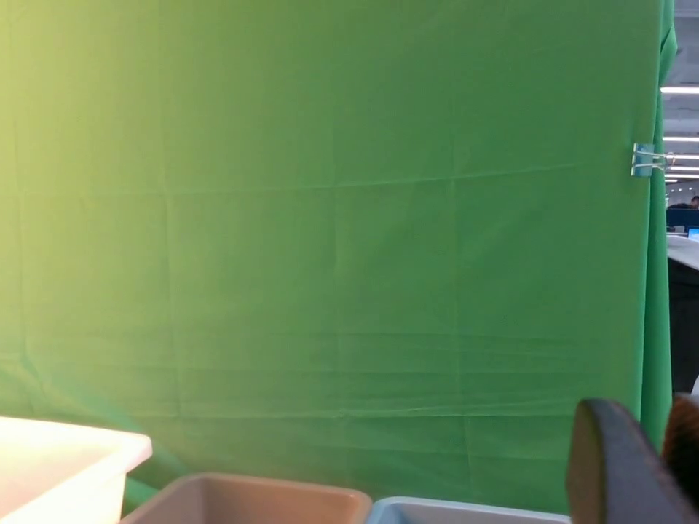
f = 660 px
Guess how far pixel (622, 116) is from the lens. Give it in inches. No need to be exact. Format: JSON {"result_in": 24}
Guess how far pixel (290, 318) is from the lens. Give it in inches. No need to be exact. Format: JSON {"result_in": 28}
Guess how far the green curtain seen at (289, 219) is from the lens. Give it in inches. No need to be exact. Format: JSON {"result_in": 28}
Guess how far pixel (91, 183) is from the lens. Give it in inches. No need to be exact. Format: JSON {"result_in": 30}
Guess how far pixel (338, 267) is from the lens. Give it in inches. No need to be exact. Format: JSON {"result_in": 28}
